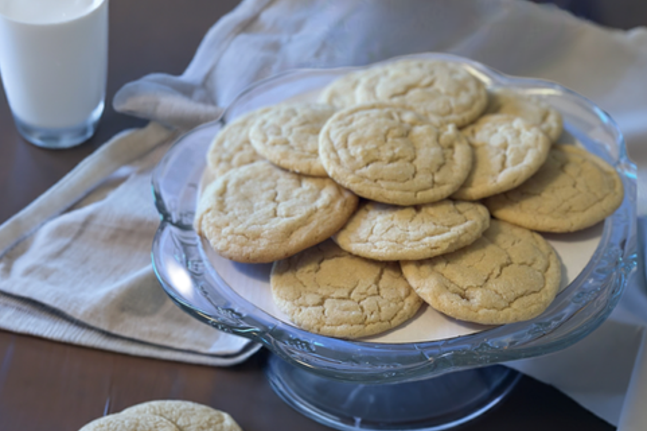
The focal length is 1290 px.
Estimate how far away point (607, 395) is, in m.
0.691
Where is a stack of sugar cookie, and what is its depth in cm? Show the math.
Location: (402, 200)
Endpoints: (201, 204), (620, 195)
Size in pixels = sqrt((620 - 201)**2 + (204 - 195)**2) = 419 px
Real size ~ 21.4 cm
Depth = focal length * real size / size in pixels = 1290 * 21.4 / 419 = 65.9 cm
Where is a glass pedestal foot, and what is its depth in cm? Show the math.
Location: (390, 400)
Endpoints: (272, 387), (498, 400)
Size in pixels = sqrt((498 - 272)**2 + (400 - 387)**2) = 226 px
Real size ~ 12.3 cm
Depth = focal length * real size / size in pixels = 1290 * 12.3 / 226 = 70.2 cm
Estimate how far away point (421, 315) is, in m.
0.640
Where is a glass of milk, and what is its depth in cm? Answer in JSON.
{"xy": [46, 6], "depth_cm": 78.2}
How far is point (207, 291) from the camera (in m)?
0.647
